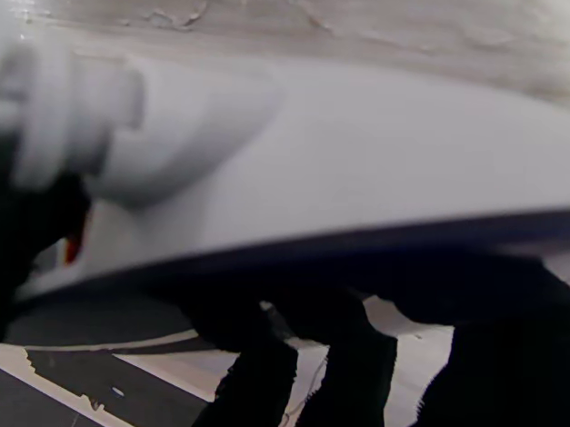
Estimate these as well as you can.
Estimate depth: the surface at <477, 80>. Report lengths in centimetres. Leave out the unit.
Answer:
11.6
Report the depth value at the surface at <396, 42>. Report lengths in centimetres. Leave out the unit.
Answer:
11.5
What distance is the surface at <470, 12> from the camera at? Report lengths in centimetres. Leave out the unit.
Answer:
10.4
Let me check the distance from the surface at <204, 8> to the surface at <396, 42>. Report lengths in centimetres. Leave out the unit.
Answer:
4.9
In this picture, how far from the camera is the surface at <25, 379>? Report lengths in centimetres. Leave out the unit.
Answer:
49.4
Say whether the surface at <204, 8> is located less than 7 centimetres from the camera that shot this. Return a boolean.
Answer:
False
